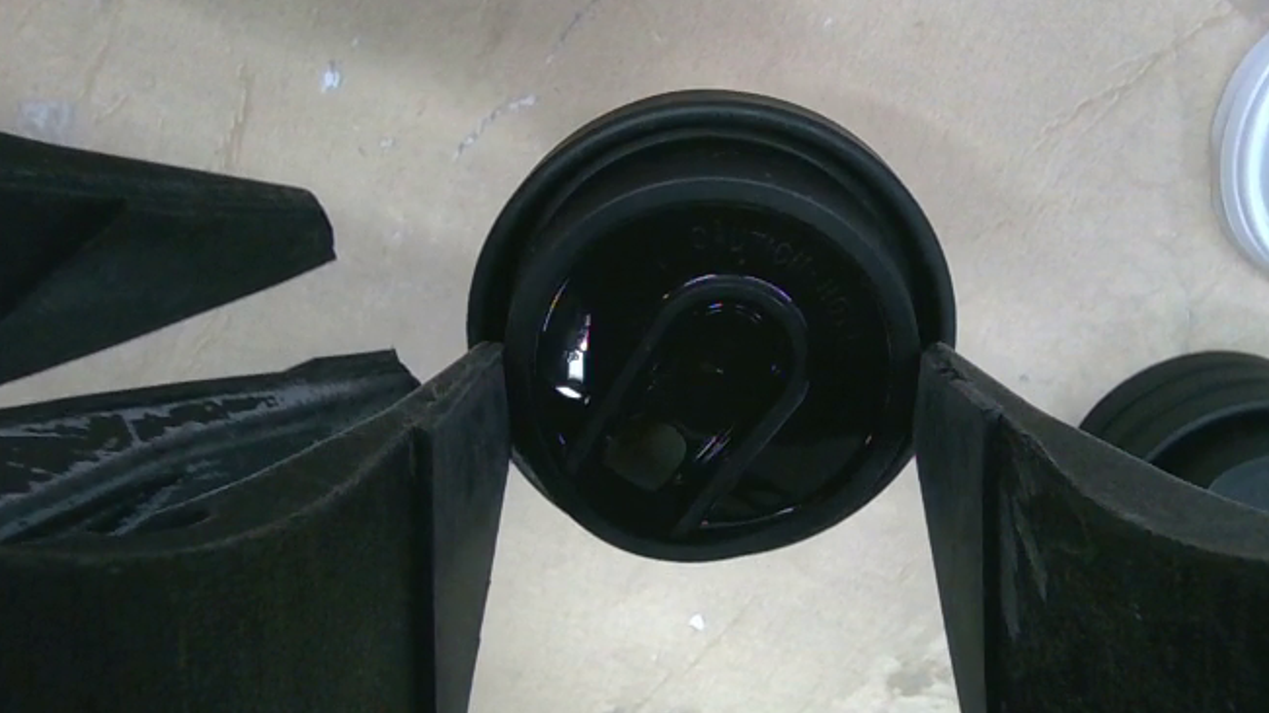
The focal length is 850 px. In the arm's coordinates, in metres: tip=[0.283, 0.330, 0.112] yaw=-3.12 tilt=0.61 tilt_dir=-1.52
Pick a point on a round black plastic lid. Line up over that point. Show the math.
Round black plastic lid: pixel (716, 295)
Spot straight below the gripper: (714, 361)
Error right in the picture: about 0.000 m
Error up in the picture: about 0.015 m
Picture right, in the arm's axes = (cos(yaw), sin(yaw)) = (cos(-3.12), sin(-3.12)) = (-1.000, -0.022)
Picture up, in the arm's axes = (-sin(yaw), cos(yaw)) = (0.022, -1.000)
Move = error right * picture right + error up * picture up = 0.000 * (-1.000, -0.022) + 0.015 * (0.022, -1.000) = (0.000, -0.015) m
New position = tip + move = (0.283, 0.330) + (0.000, -0.015) = (0.283, 0.315) m
Distance to move = sqrt(0.000^2 + (-0.015)^2) = 0.015 m
Lined up already (within 0.02 m)? 0.015 < 0.02, so yes
